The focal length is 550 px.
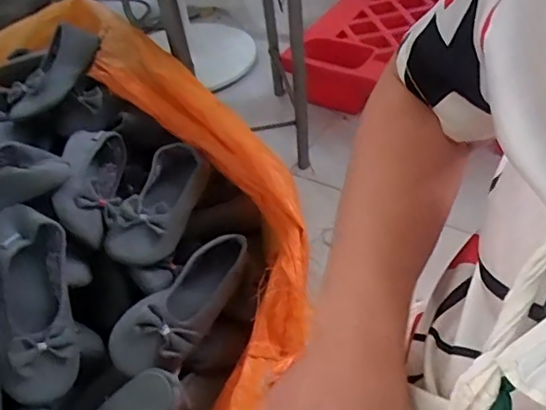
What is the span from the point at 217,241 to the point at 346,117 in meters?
0.685

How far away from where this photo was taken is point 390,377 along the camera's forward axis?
0.308 meters

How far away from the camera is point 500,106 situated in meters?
0.226

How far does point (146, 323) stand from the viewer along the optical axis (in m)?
0.673

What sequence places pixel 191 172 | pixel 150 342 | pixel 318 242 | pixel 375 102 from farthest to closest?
1. pixel 318 242
2. pixel 191 172
3. pixel 150 342
4. pixel 375 102

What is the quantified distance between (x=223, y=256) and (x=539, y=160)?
599mm

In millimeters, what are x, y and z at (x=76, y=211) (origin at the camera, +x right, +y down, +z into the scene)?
(-269, 10, 760)

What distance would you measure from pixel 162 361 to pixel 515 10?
0.575m

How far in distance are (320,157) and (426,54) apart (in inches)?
41.31

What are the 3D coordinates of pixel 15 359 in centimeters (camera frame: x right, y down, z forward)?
(-29.2, 17.5, 62.9)

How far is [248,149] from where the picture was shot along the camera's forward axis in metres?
0.840

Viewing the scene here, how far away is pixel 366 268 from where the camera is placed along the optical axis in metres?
0.334

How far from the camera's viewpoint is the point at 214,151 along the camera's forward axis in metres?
0.866

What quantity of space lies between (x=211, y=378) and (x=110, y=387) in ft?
0.433

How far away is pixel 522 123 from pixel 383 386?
16.1cm

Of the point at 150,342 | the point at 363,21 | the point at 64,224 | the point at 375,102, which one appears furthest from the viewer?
the point at 363,21

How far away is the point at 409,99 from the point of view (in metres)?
0.366

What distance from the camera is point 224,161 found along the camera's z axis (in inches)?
33.80

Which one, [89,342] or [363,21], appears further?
[363,21]

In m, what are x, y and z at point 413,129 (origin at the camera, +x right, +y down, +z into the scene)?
(0.090, -0.048, 0.355)

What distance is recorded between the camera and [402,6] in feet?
4.862

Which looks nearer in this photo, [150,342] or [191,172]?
[150,342]

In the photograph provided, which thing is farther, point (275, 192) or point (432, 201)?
point (275, 192)
